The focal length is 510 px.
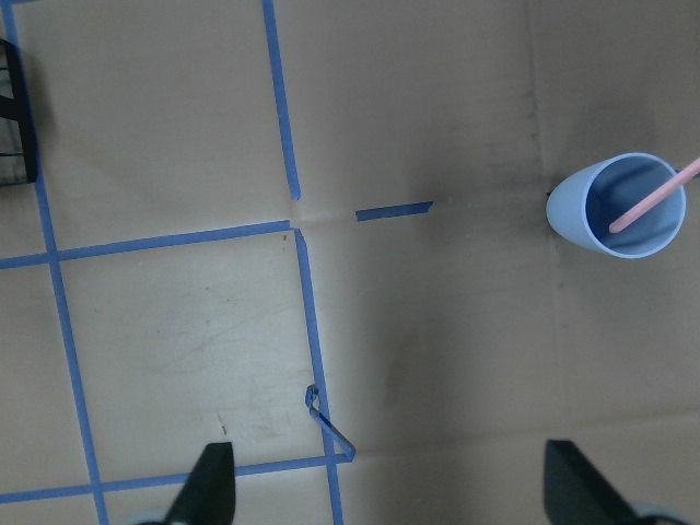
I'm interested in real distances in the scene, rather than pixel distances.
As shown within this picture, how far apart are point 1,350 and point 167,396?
0.17m

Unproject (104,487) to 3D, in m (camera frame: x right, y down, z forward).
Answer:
(-0.255, 0.230, 0.513)

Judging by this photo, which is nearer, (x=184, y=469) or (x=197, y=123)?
(x=197, y=123)

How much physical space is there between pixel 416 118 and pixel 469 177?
7.5 centimetres

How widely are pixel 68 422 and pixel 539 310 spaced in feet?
1.58

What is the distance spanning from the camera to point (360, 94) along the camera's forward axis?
0.47m

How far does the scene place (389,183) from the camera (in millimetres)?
480

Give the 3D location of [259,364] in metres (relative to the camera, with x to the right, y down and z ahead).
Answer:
(-0.094, 0.102, 0.499)

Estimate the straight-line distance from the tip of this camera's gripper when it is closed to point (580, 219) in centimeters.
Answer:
28.9

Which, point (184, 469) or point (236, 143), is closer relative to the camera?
point (236, 143)

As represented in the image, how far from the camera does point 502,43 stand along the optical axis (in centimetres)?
46.6

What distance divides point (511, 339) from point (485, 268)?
0.07 m

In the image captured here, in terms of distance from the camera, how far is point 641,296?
49.1 cm

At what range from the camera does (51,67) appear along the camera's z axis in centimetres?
46.9

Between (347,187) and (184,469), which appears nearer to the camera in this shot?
(347,187)

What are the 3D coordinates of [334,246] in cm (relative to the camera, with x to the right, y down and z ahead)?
(-2.0, -1.5, 48.7)

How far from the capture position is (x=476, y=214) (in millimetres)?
483

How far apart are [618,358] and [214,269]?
15.94 inches

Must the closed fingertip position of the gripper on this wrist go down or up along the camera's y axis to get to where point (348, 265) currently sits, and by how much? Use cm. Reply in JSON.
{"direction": "up", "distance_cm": 5.5}

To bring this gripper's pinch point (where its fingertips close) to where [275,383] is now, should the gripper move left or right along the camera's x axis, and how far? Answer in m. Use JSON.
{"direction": "left", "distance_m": 0.091}

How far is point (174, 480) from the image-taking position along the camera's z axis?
51.3 cm

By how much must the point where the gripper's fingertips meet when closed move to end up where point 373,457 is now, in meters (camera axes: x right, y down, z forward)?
(0.007, 0.139, 0.349)

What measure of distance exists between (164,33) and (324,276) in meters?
0.27

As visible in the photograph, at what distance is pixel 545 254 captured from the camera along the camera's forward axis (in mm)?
487

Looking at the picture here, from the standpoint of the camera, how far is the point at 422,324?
49.5cm
